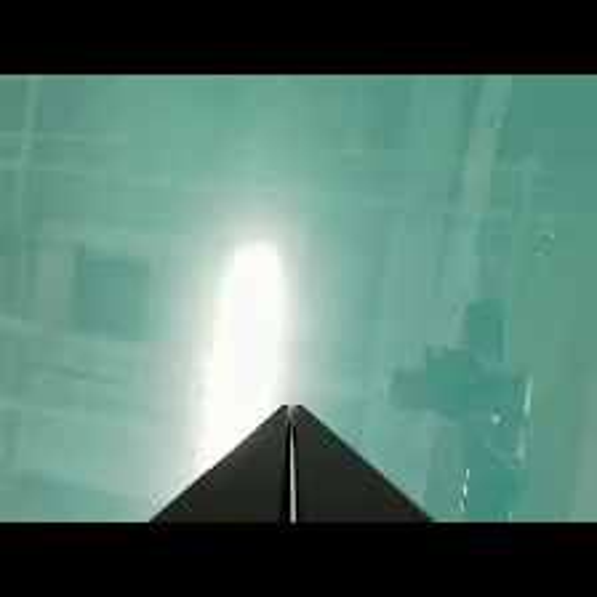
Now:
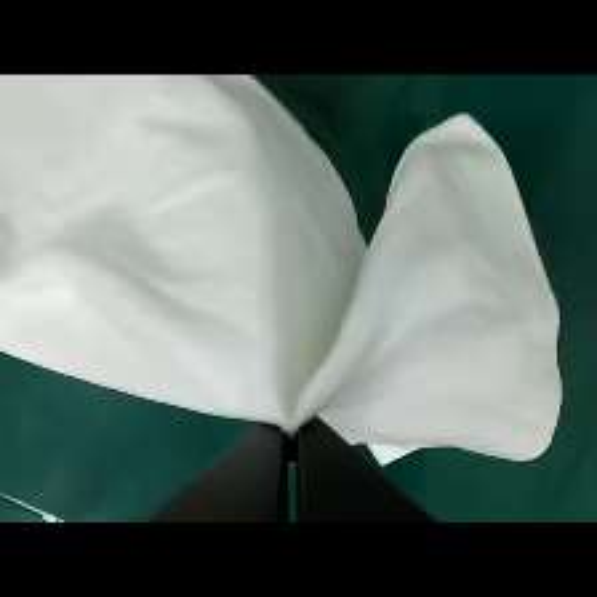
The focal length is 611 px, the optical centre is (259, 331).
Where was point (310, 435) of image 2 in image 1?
on the gripper
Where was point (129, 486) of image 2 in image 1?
out of view
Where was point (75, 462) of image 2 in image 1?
out of view
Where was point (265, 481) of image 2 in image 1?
on the gripper
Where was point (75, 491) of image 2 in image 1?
out of view
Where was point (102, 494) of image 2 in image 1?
out of view
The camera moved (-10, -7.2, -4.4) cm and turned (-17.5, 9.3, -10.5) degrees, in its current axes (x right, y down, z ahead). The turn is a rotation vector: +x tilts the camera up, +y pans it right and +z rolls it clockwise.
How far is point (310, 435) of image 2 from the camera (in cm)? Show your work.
In image 1: it moves with the camera, so can't triangulate
Depth by eye ≈ 14.2 cm
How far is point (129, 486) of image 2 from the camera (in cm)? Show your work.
In image 1: out of view, so can't triangulate
Depth by eye ≈ 50.9 cm
